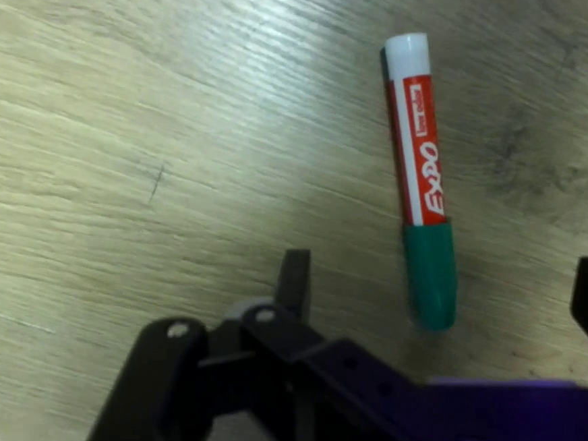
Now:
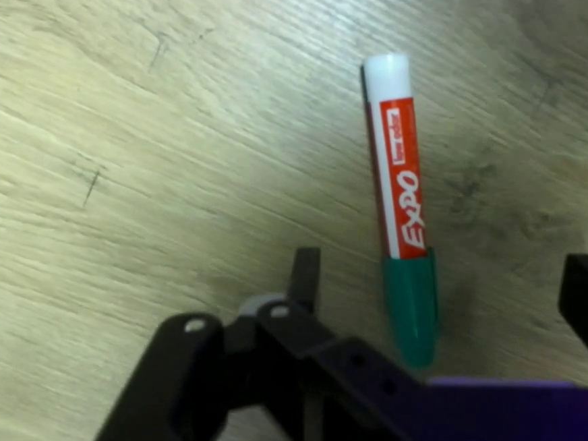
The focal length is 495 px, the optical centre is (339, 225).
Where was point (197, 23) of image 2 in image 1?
[250, 18]
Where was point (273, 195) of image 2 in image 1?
[331, 175]
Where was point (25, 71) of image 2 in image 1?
[86, 76]
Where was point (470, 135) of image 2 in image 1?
[503, 102]
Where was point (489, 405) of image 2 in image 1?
on the gripper
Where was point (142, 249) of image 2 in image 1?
[210, 239]
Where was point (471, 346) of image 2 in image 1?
[522, 299]
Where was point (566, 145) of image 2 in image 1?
[587, 103]
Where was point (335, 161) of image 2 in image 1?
[386, 137]
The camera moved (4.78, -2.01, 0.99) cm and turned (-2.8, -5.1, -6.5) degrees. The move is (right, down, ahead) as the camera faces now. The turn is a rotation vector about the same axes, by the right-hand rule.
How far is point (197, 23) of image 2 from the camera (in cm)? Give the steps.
Match in image 1: (250, 18)
Lens distortion: small
With the camera's turn undone = (250, 18) rotated by (2.8, 5.1, 6.5) degrees = (319, -15)
Disparity in x = 319 - 197 = 122 px
Pixels from centre = 319 - 339 = -20 px
Depth = (focal length * move right - pixels from centre * move ahead) / disparity = (495 * 4.78 - (-20) * 0.99) / 122 = (2366.1 - (-19.8)) / 122 = 2385.9 / 122 = 19.6 cm
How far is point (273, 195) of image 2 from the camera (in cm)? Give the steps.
Match in image 1: (331, 175)
Lens distortion: small
With the camera's turn undone = (331, 175) rotated by (2.8, 5.1, 6.5) degrees = (382, 152)
Disparity in x = 382 - 273 = 109 px
Pixels from centre = 382 - 339 = 43 px
Depth = (focal length * move right - pixels from centre * move ahead) / disparity = (495 * 4.78 - 43 * 0.99) / 109 = (2366.1 - 42.57) / 109 = 2323.53 / 109 = 21.3 cm
